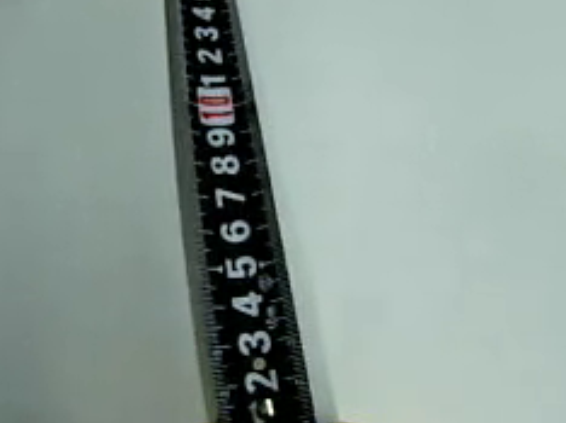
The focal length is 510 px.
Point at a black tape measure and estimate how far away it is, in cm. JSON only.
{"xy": [240, 284], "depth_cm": 12.4}
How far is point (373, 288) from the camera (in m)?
0.136
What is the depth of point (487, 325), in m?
0.131
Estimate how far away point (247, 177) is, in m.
0.142
